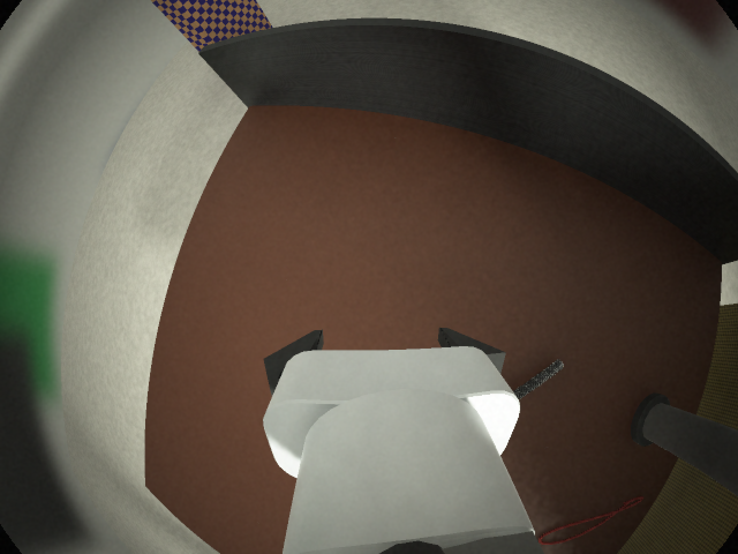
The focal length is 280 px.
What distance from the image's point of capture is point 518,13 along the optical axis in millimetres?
1288

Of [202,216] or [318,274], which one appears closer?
[318,274]

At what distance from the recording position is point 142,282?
1583 millimetres

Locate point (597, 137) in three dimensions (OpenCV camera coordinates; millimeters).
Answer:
(310, -188, 249)

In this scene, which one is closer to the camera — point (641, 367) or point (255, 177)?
point (641, 367)

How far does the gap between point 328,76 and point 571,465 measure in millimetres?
716

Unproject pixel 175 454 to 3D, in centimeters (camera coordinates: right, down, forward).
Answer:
(-42.3, 38.8, 41.2)

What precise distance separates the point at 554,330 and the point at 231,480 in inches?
23.80

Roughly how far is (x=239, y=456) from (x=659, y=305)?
76.3 centimetres

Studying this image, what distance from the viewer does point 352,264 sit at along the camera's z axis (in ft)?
1.272

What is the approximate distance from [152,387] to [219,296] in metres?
0.306

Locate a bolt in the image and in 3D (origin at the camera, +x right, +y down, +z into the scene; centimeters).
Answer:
(539, 379), at (22.0, 13.2, 29.4)

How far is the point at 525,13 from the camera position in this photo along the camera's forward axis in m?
1.276

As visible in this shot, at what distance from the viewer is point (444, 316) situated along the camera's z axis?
1.150ft

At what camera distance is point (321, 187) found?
0.418 meters

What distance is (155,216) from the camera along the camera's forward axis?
1.651m

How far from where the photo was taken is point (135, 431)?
1.444 m
